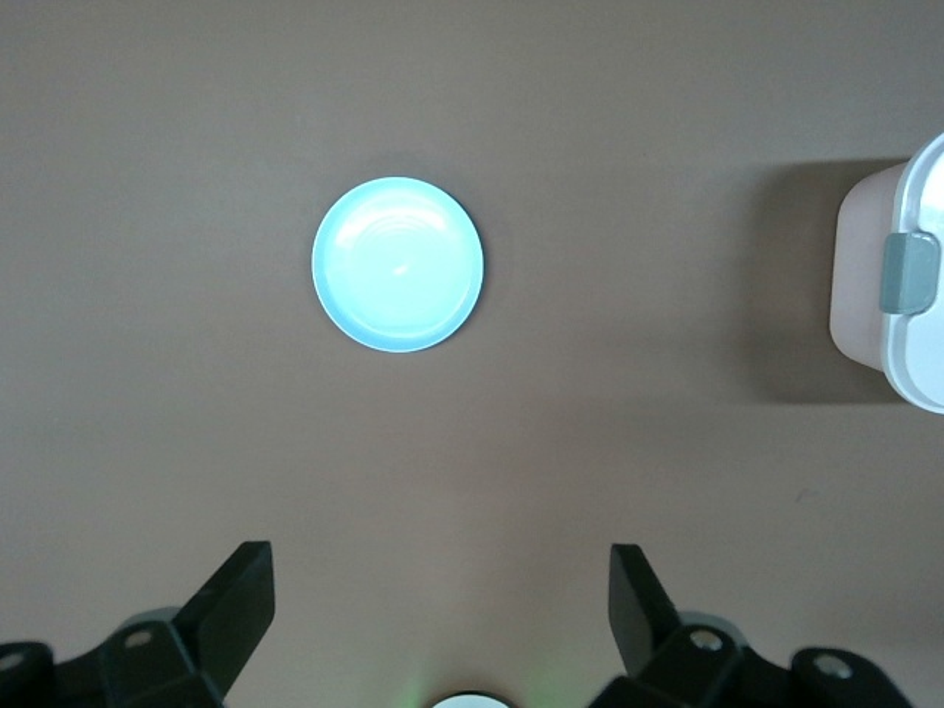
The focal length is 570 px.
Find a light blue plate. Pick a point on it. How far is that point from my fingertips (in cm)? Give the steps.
Where the fingertips would meet: at (440, 576), depth ≈ 16.4 cm
Light blue plate: at (398, 269), depth ≈ 62.1 cm
Forward = object depth - fingertip depth = 62.1 - 16.4 = 45.7 cm
Right of the fingertips ≈ -7.4 cm
Down from the fingertips ≈ -16.1 cm
Distance = sqrt(forward^2 + right^2 + down^2) = sqrt(45.7^2 + (-7.4)^2 + (-16.1)^2) = 49.0 cm
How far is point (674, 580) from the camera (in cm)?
67.3
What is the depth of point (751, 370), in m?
0.63
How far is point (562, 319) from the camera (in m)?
0.63
